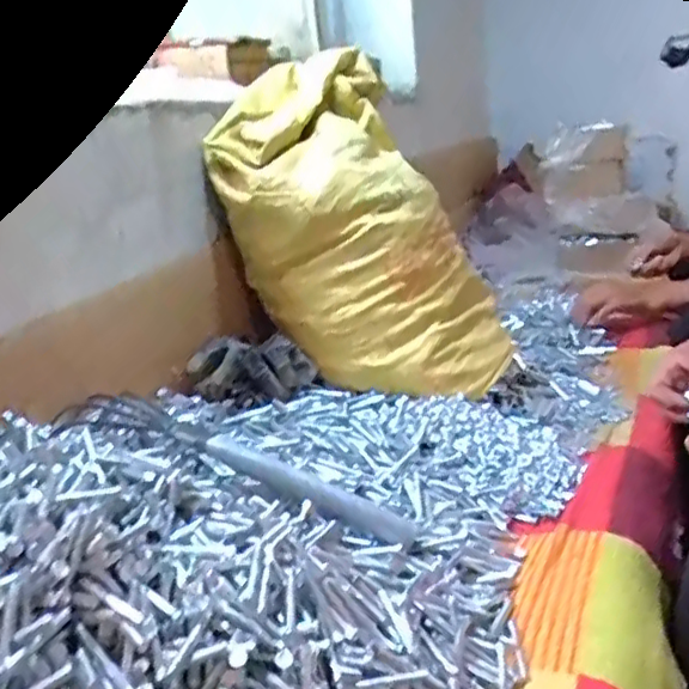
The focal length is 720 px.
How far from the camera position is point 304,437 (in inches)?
31.20

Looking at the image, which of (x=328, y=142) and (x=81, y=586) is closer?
(x=81, y=586)

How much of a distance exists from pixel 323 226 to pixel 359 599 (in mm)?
452

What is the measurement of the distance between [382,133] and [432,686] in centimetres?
73.3

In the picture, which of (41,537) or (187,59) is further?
(187,59)

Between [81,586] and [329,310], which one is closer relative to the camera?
[81,586]

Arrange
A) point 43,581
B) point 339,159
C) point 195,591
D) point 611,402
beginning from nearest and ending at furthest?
point 43,581
point 195,591
point 339,159
point 611,402

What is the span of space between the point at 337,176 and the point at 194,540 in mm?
486

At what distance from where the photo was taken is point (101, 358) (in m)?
0.703

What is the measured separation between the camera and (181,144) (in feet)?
2.726

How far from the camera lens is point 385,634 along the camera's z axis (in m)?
0.498

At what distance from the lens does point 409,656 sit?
1.573 ft

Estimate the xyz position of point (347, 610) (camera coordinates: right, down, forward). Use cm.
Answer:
(0.2, 18.0, 49.0)

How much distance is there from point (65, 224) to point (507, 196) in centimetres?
215.3

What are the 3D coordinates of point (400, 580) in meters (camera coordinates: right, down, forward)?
(0.043, 0.182, 0.556)

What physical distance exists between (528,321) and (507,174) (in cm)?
167.3

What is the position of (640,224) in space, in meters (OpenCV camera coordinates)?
(0.817, -0.332, 1.995)

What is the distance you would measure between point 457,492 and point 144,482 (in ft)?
1.079

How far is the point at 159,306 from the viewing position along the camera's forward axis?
796 mm

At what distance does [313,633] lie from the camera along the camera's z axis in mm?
468

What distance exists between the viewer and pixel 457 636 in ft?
1.735

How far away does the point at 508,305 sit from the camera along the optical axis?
130.9 cm

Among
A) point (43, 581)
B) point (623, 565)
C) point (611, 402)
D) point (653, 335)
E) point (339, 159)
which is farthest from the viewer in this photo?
point (653, 335)
